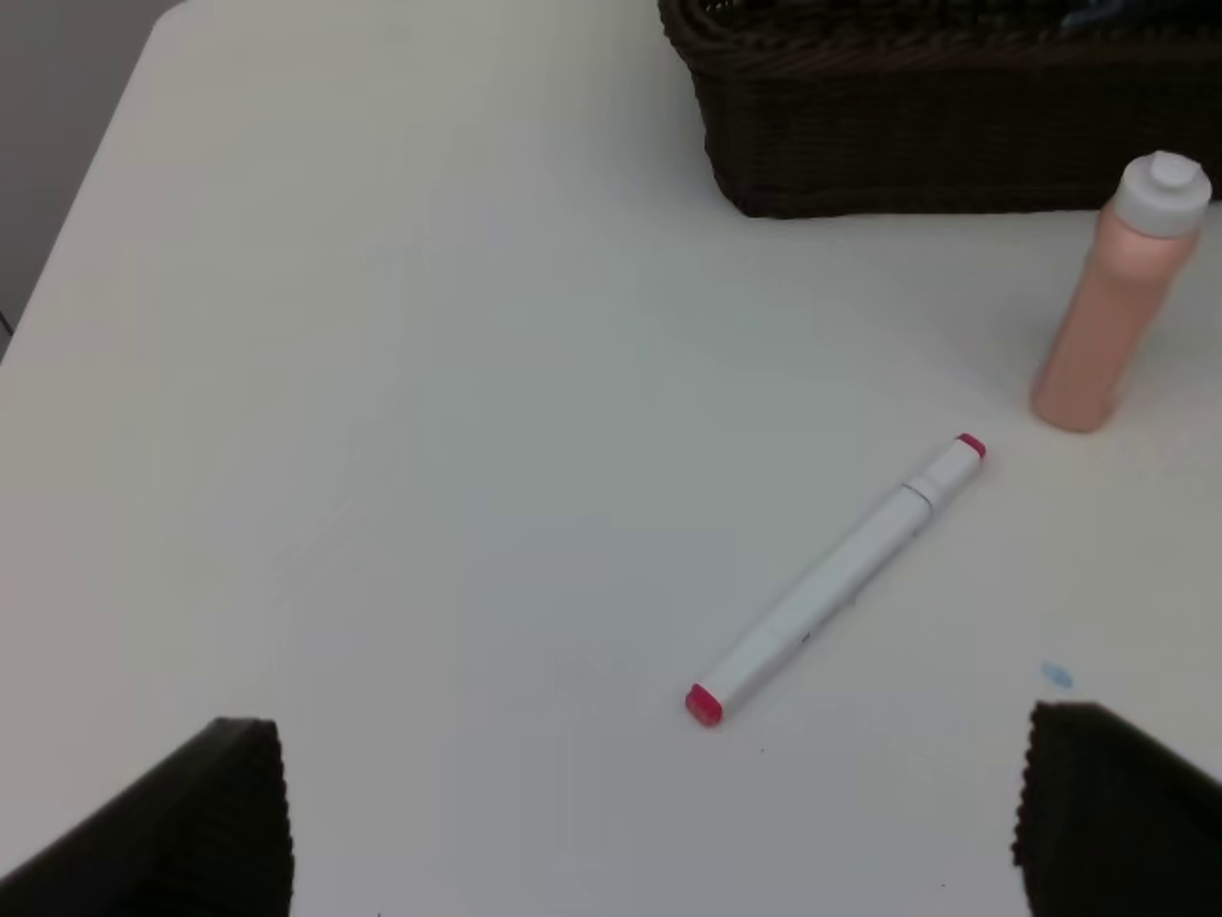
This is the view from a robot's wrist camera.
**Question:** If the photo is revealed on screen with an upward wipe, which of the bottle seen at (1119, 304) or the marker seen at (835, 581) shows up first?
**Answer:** the marker

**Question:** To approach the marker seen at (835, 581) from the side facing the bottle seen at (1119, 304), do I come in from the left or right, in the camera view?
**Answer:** right

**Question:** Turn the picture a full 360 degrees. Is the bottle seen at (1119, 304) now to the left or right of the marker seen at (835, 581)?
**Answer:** right

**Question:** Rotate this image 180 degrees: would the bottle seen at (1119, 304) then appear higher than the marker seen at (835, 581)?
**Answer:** no

